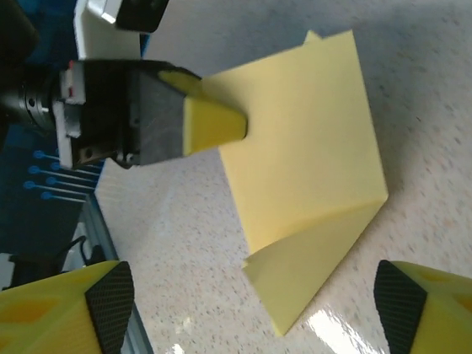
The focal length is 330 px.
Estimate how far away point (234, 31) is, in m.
0.41
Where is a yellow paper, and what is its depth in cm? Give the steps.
Pixel: (304, 172)
Edges: (276, 55), (326, 278)
Size in pixels = √((326 − 276)² + (278 − 55)²) = 229 px
True size ≈ 14.4 cm
Distance from the camera = focal length × true size / size in pixels = 330 × 14.4 / 229 = 20.8 cm
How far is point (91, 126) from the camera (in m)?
0.19
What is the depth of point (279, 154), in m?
0.20
